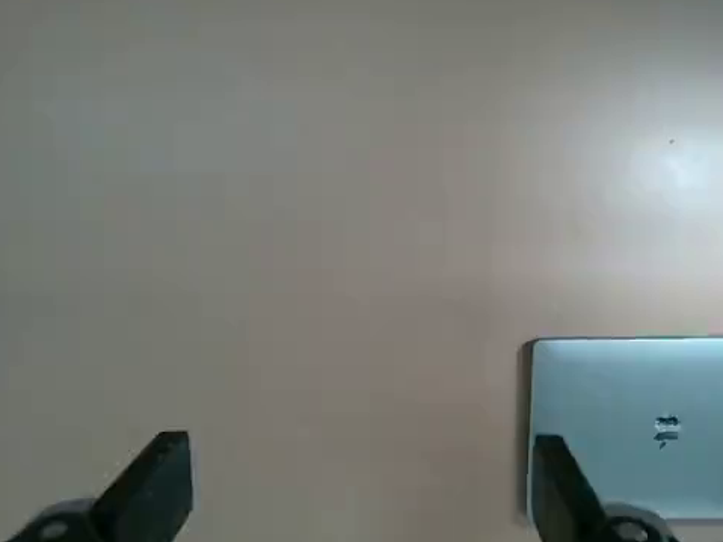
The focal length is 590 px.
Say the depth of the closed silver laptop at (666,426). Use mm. 625 millimeters
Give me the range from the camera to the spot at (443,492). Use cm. 66.5 centimeters
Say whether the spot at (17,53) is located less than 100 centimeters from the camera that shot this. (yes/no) Yes
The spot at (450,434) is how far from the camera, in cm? 65.2 centimeters
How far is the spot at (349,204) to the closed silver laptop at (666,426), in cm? 42.2 centimeters
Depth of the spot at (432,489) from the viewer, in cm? 66.5 centimeters
